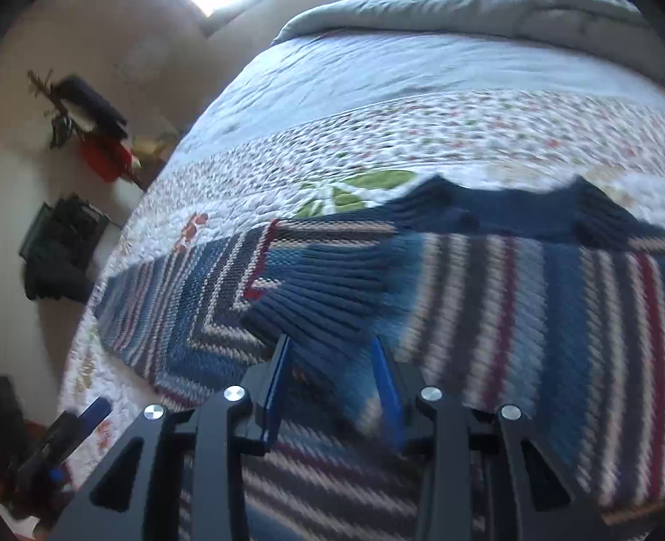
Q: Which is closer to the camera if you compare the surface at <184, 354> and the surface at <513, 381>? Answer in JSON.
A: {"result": "surface at <513, 381>"}
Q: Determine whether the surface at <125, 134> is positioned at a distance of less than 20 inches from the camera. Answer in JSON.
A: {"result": false}
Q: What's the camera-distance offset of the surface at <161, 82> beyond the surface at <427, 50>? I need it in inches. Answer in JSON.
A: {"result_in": 45.6}
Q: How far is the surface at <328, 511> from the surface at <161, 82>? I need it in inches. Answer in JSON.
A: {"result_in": 106.5}
